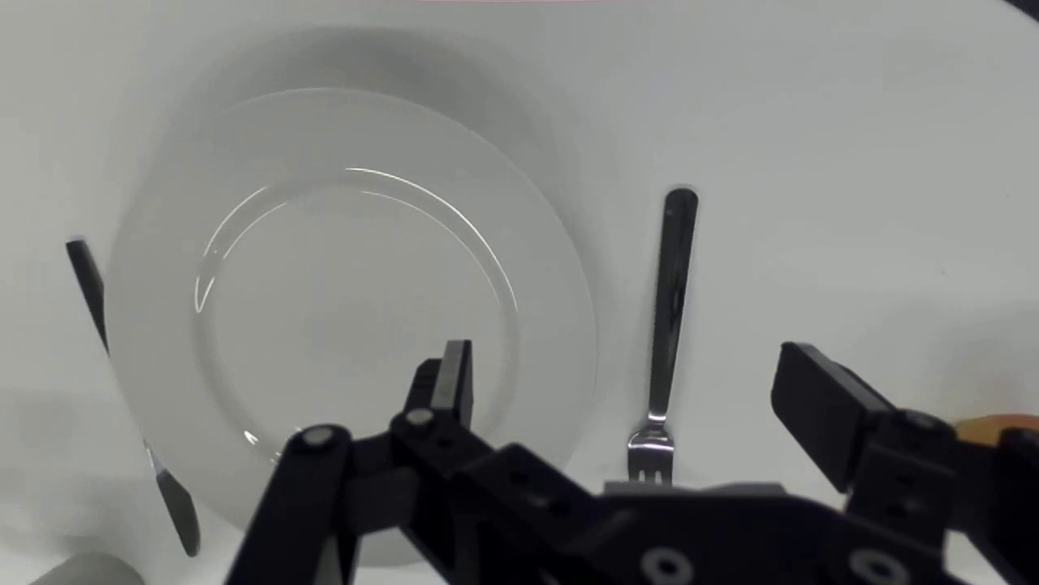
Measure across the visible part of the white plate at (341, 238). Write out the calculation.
True span ≈ 24.8 cm
Opposite edges: (110, 338), (574, 249)
Apparent span = √((574 − 110)² + (338 − 249)²) = 472 px
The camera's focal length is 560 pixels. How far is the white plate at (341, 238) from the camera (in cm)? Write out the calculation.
Distance = focal length × true span ÷ apparent span = 560 × 24.8 ÷ 472 = 29.4 cm
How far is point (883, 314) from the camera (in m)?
0.28
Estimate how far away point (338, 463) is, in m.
0.10
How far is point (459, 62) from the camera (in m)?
0.27
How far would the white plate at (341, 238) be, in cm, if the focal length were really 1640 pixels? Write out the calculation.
Distance = focal length × true span ÷ apparent span = 1640 × 24.8 ÷ 472 = 86.2 cm
